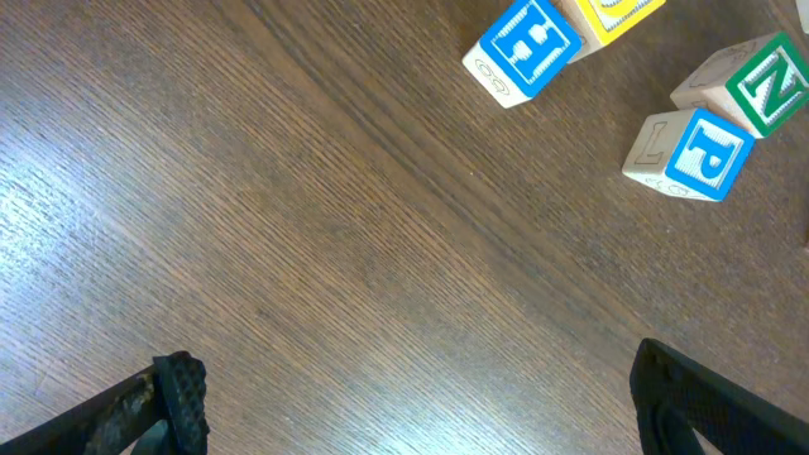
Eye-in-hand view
<question>Where is the blue block located at x=714, y=145 vertically relative to where my hand is pointing, in the wrist camera image?</question>
<answer>up 2.9 cm</answer>
<question>The blue block located at x=714, y=145, left or right of the fingertips, and how much?</question>
<answer>right 12.7 cm</answer>
<question>Moving forward 6.9 cm along where it's aimed, does the hand stay short of the blue block located at x=714, y=145? True or false?</question>
<answer>true</answer>
